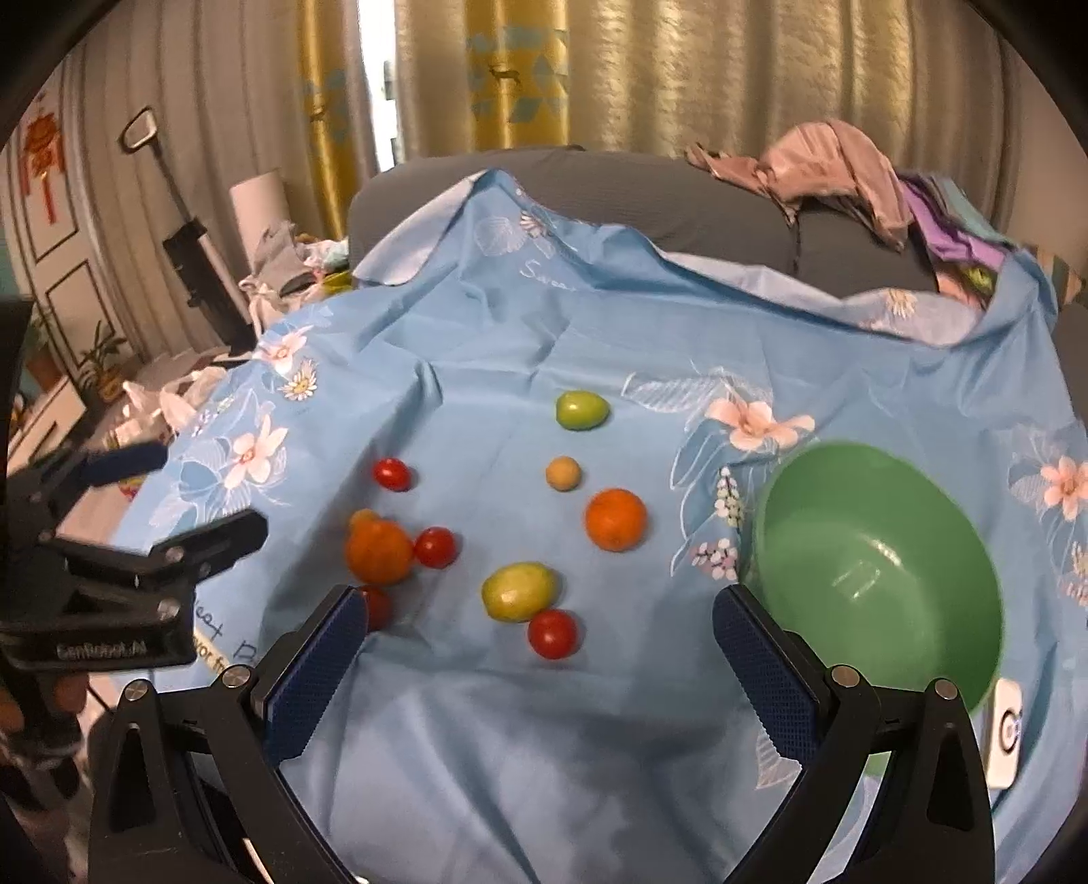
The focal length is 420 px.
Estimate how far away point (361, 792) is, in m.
0.16
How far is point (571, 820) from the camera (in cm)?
15.7
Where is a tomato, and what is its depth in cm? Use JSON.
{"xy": [553, 630], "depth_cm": 21.8}
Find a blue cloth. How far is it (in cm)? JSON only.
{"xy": [459, 759], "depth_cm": 17.2}
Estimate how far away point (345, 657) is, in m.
0.09
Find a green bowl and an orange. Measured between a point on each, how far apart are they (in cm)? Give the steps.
Green bowl: pixel (867, 559), depth ≈ 24.6 cm
Orange: pixel (613, 514), depth ≈ 26.4 cm
Gap across the image ≈ 20.9 cm
Depth gap = 26.4 - 24.6 = 1.8 cm
Distance = sqrt(gap across the image^2 + depth gap^2) = sqrt(20.9^2 + 1.8^2) = 21.0 cm
